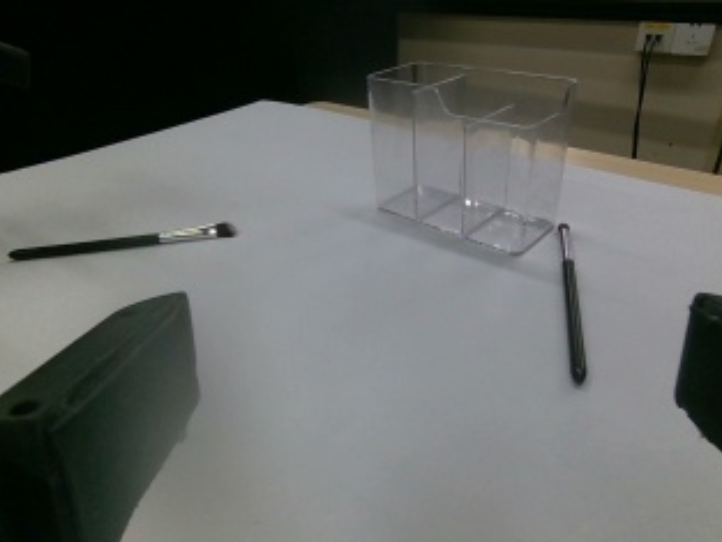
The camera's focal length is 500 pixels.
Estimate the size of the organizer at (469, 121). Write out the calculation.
Real size ≈ 13.0 cm
Edges: (374, 147), (562, 167)
Apparent size = √((562 - 374)² + (167 - 147)²) = 189 px
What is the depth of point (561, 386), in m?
0.230
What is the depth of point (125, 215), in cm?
40.9
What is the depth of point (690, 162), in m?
1.385
